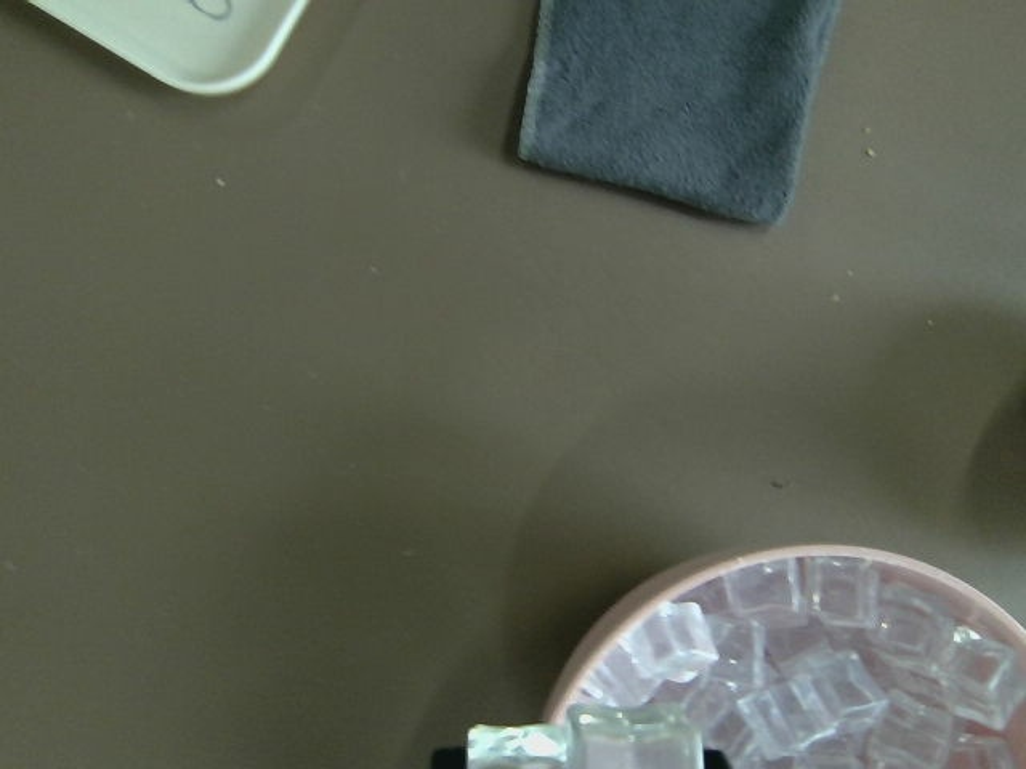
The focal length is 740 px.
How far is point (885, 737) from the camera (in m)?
0.281
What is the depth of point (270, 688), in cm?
32.5
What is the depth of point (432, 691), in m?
0.329
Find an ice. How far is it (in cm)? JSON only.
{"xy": [653, 736], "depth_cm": 13.3}
